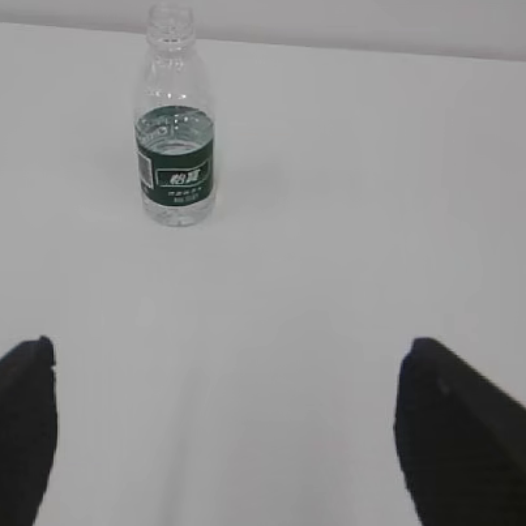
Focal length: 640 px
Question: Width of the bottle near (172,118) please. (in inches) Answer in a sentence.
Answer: To grasp the bottle near (172,118), the gripper must open about 2.2 in.

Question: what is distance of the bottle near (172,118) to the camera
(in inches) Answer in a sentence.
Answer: Along the camera's viewing axis, the bottle near (172,118) is 17.9 in out.

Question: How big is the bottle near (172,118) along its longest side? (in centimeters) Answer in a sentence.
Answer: The longest visible dimension of the bottle near (172,118) is 17.3 cm.

